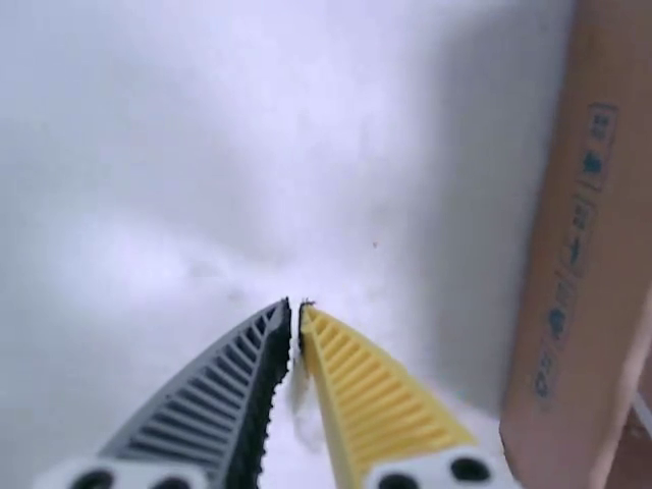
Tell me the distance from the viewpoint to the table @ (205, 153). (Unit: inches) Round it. Roughly 6 inches.
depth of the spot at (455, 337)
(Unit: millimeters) Roughly 163 millimeters.
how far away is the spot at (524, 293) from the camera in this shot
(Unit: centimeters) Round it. Roughly 15 centimeters.
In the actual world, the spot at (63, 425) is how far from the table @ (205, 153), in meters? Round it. Roughly 0.12 meters.
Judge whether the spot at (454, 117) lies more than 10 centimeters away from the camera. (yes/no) Yes.
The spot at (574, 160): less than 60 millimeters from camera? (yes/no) No.
